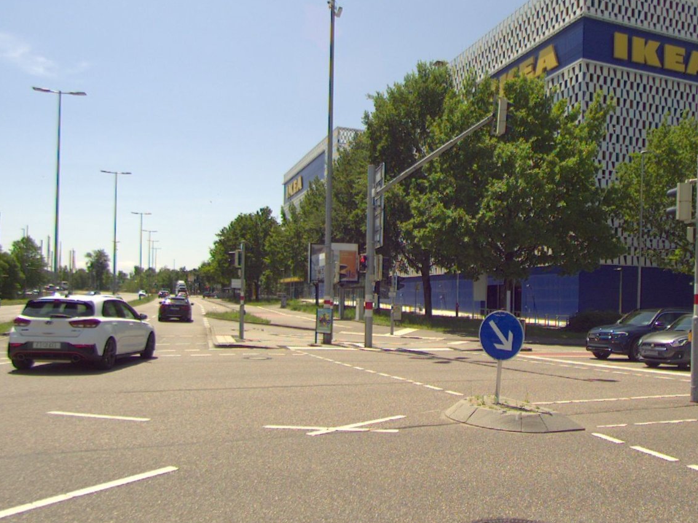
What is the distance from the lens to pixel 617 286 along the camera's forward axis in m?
41.0

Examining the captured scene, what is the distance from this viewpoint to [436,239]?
37.1m

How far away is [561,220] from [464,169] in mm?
8527

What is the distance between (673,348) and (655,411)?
8445 millimetres

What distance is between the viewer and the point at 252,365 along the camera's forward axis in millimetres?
12639

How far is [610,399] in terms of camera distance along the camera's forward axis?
8.32 m

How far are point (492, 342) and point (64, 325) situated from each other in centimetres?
798

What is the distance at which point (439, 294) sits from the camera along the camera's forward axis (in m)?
72.6

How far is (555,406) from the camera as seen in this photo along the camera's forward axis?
7.77 meters

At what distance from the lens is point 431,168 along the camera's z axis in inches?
1503

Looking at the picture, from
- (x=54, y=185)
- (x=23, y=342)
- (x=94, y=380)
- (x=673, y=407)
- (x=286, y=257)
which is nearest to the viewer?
(x=673, y=407)

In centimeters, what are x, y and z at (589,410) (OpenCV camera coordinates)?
(310, 185, 751)

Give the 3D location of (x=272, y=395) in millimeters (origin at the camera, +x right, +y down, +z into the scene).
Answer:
(-1092, 1849, 8720)

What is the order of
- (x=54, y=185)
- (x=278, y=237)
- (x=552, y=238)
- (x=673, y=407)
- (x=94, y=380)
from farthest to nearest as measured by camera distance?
(x=278, y=237) → (x=54, y=185) → (x=552, y=238) → (x=94, y=380) → (x=673, y=407)

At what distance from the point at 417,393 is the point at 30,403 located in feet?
17.1

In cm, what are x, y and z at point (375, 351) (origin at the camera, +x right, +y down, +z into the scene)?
(78, 252, 1749)

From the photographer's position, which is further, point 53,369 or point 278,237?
point 278,237

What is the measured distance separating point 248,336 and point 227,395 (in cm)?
1283

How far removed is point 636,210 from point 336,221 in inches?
1124

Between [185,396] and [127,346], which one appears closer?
[185,396]

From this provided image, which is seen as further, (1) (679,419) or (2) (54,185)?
(2) (54,185)

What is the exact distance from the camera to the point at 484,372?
1193 cm

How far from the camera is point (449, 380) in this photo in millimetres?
10528
